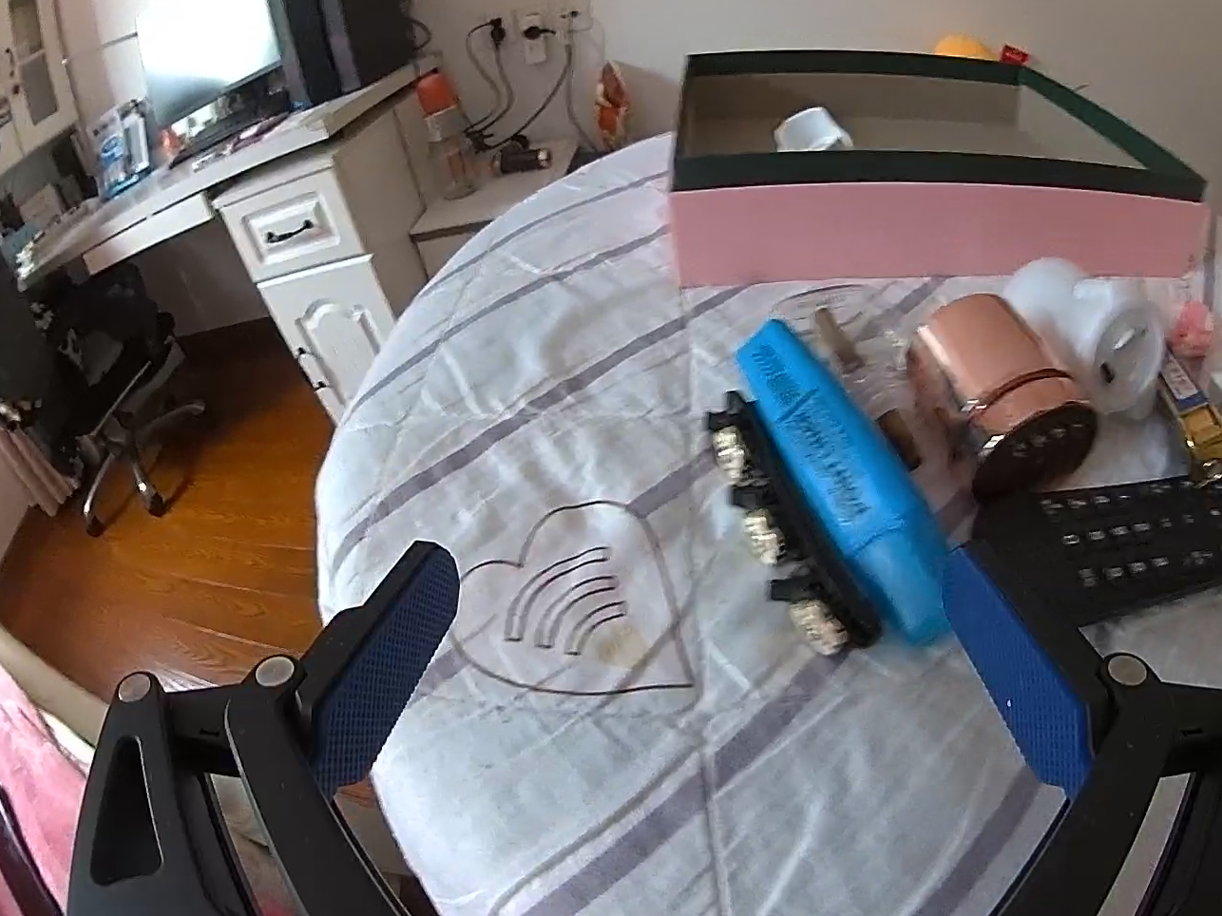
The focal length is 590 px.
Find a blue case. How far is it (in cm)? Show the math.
Pixel: (853, 482)
Edge pixels: (809, 508), (893, 452)
Size in pixels = √((893 − 809)² + (508 − 452)²) = 101 px
True size ≈ 2.6 cm
Distance = focal length × true size / size in pixels = 590 × 2.6 / 101 = 15.2 cm
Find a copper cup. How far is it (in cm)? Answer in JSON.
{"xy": [1018, 422], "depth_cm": 13.2}
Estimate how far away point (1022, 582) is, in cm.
8.4
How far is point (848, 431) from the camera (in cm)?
15.1
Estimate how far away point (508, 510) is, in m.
0.168
